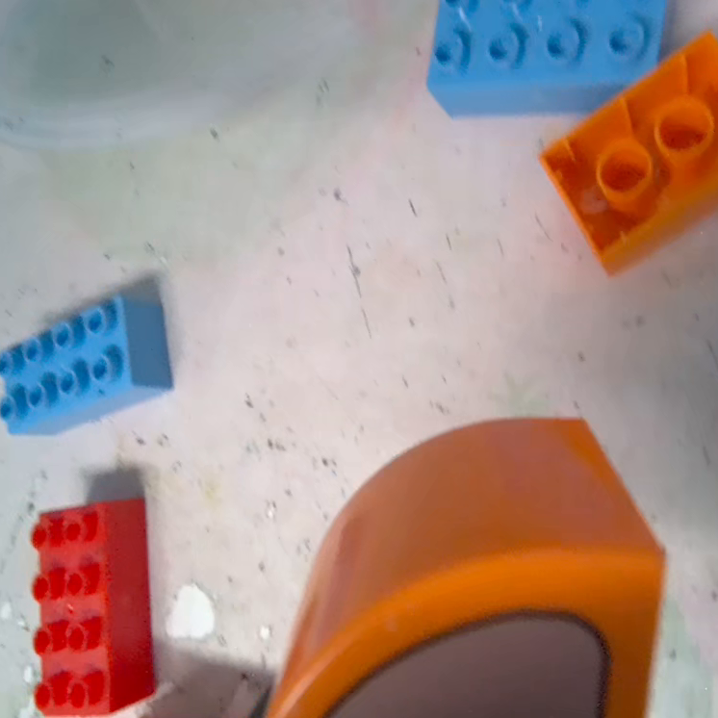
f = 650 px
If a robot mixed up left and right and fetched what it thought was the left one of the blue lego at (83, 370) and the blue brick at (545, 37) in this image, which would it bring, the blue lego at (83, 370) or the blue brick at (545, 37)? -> the blue brick
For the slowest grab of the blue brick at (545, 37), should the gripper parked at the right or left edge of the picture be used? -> left
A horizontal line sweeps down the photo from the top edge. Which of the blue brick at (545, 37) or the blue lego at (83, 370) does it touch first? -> the blue brick
